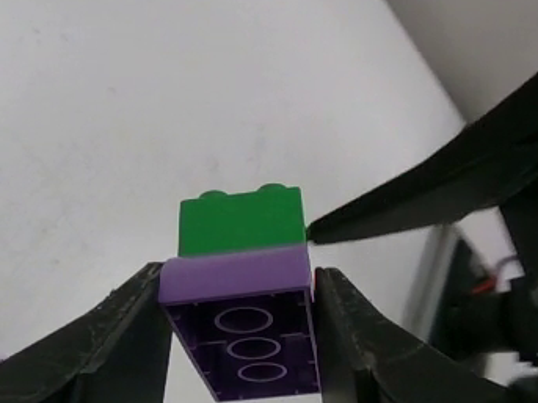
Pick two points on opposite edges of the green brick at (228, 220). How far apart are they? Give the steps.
Real span ≈ 3.1 cm
Endpoints: (179, 227), (302, 212)
Apparent span = √((302 - 179)² + (227 - 212)²) = 124 px
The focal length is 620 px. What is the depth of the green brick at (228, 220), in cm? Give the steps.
Depth = focal length × real span / apparent span = 620 × 3.1 / 124 = 15.5 cm
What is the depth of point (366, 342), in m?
0.094
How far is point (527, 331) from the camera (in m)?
0.561
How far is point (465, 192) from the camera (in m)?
0.192
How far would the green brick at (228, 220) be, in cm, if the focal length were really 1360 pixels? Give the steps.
Depth = focal length × real span / apparent span = 1360 × 3.1 / 124 = 34.0 cm
